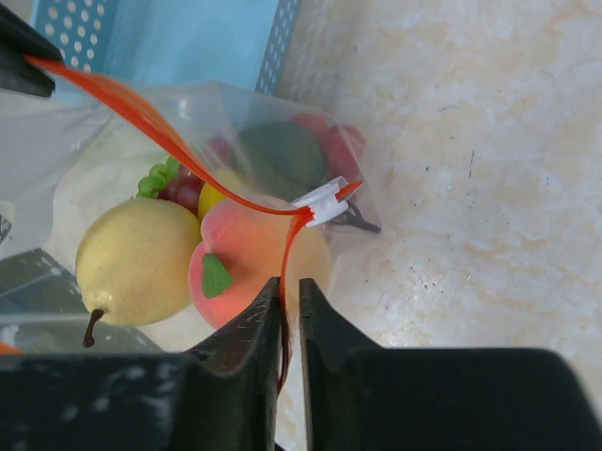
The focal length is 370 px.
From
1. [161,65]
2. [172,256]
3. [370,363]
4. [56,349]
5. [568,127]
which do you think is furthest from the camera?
[56,349]

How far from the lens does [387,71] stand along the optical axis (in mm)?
343

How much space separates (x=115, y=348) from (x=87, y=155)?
0.211 m

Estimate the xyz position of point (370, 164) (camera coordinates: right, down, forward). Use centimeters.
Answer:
(6.5, -6.0, 34.8)

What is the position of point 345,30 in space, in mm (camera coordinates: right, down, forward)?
(43, -189, 348)

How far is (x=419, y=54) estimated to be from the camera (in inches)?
13.30

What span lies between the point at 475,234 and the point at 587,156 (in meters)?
0.115

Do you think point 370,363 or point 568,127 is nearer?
point 370,363

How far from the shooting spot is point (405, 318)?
1.136 ft

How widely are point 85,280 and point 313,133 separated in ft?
0.778

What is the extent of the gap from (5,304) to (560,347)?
57.1 centimetres

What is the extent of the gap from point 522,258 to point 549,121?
0.124 meters

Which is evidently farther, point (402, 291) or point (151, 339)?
point (151, 339)

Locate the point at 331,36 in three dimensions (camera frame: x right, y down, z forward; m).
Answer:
(0.029, -0.184, 0.351)

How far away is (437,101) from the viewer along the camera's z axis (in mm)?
336

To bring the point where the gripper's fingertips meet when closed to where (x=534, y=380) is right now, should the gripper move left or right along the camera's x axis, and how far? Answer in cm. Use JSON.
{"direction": "right", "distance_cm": 2.5}

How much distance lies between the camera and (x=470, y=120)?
0.332m

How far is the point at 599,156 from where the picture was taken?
0.316 metres

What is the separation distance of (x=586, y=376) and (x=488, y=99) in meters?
0.261

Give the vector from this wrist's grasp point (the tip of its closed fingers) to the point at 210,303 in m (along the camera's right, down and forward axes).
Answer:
(-0.039, 0.016, 0.026)

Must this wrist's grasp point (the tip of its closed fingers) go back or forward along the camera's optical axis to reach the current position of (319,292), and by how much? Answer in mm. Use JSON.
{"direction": "back", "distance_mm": 33}

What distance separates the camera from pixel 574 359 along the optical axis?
323 mm

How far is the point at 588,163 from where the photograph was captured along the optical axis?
31.7cm

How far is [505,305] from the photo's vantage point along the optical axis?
0.331m

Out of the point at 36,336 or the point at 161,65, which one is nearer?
the point at 161,65

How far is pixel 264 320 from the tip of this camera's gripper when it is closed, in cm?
5.5

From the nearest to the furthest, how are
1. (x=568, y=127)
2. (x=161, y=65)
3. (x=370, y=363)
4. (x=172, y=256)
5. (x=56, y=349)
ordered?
(x=370, y=363)
(x=172, y=256)
(x=568, y=127)
(x=161, y=65)
(x=56, y=349)
